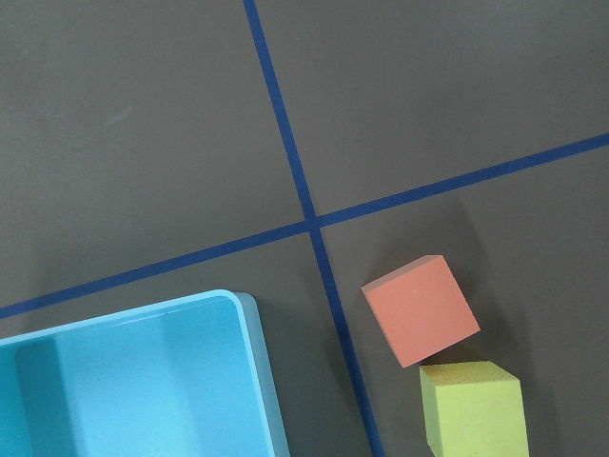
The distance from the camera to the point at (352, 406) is 0.37 m.
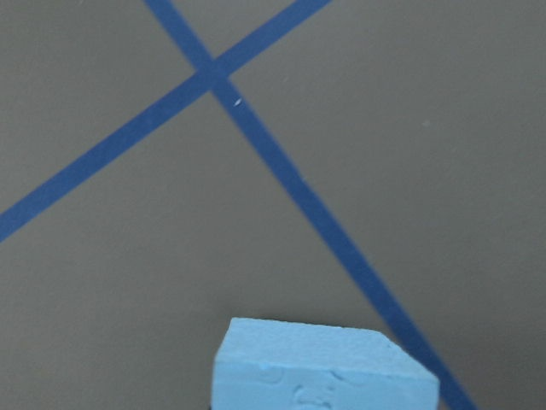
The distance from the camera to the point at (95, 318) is 0.17 m.
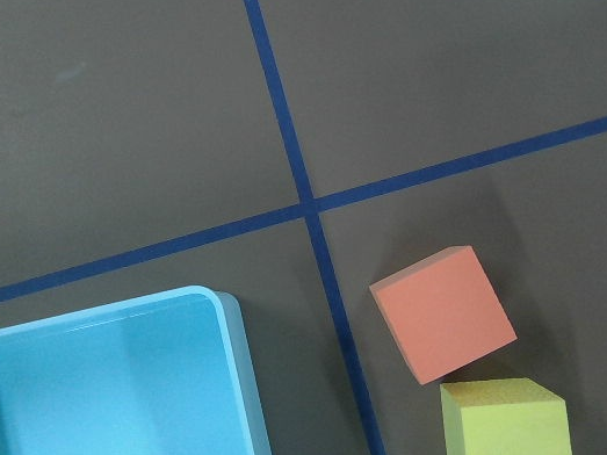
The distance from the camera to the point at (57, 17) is 0.39 m.
